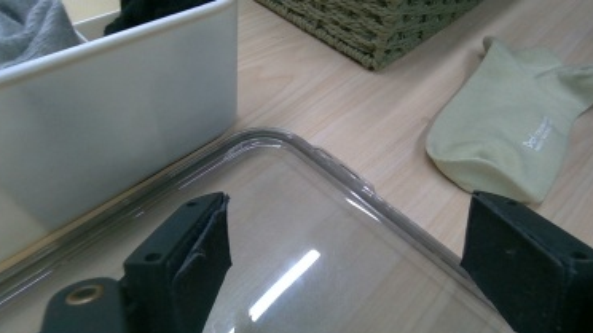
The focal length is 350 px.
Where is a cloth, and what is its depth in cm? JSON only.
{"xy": [498, 137], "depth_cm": 21.2}
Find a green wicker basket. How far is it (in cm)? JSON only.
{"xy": [373, 29], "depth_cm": 22.4}
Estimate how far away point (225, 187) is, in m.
0.173
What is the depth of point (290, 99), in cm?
21.9
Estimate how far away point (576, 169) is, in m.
0.211
